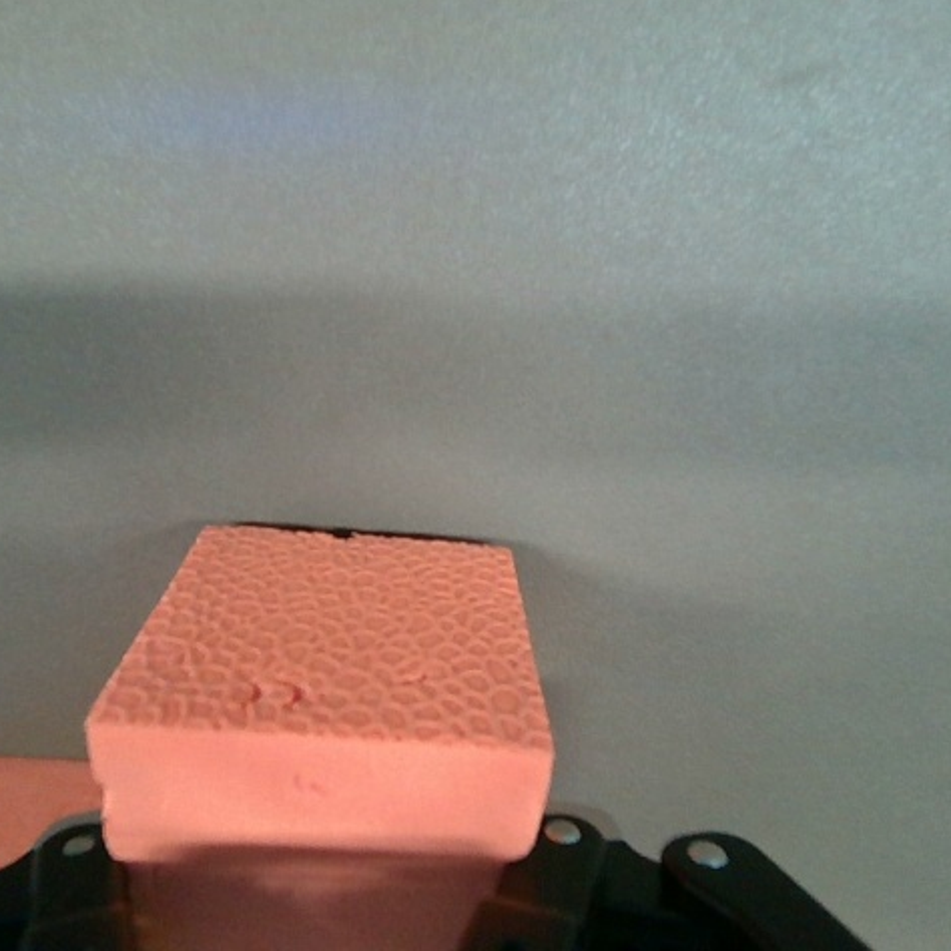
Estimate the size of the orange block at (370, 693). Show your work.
Actual span ≈ 5.8 cm
Edges: (103, 693), (540, 693)
Span in the image = 540 − 103 = 437 px
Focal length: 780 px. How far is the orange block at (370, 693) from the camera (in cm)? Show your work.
Distance = focal length × actual span ÷ span in the image = 780 × 5.8 ÷ 437 = 10.4 cm
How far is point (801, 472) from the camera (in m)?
0.15
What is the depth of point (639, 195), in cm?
13.9
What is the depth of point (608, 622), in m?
0.16
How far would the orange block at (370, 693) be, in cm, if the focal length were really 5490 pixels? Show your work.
Distance = focal length × actual span ÷ span in the image = 5490 × 5.8 ÷ 437 = 72.9 cm
